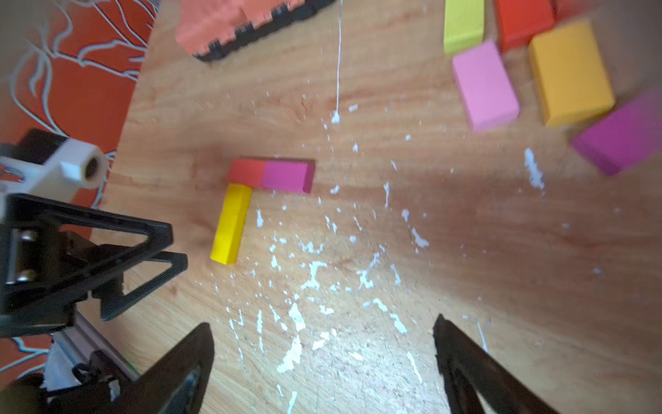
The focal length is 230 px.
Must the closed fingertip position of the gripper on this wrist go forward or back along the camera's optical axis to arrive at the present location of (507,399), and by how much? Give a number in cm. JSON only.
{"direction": "back", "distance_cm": 3.5}

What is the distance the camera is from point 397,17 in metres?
0.25

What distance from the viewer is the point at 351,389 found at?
0.630 ft

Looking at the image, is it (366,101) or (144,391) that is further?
(366,101)

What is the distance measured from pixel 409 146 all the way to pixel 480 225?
0.08 m

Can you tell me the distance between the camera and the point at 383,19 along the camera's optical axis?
0.841 ft

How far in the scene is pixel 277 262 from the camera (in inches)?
10.05

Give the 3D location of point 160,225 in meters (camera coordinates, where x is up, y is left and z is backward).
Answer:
(-0.015, 0.116, -0.164)

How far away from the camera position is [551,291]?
0.15 metres

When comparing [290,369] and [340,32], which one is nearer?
[290,369]

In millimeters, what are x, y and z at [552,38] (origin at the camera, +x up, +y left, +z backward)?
(108, -162, -164)

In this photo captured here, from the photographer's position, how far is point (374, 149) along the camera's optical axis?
229mm

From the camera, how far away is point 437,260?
183 mm

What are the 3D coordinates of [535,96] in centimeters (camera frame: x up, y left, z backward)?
(7.5, -15.9, -17.5)

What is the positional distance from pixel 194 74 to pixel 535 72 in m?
0.49

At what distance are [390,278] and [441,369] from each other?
0.10m

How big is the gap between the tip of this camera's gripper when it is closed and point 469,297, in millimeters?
128

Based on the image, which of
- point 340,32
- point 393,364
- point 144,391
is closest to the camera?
point 144,391

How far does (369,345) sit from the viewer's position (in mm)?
193

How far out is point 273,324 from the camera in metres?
0.24

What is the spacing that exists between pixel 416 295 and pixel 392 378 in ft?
0.20

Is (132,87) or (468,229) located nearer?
(468,229)

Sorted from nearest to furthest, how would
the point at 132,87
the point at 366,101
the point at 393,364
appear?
the point at 393,364, the point at 366,101, the point at 132,87

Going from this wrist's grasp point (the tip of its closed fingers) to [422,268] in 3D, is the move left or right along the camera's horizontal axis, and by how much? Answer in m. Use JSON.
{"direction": "right", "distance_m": 0.078}

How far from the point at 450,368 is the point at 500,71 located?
0.19 metres

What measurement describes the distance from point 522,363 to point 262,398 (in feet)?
0.72

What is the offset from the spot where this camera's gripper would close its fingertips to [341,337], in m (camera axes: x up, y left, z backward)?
(-0.060, -0.014, -0.109)
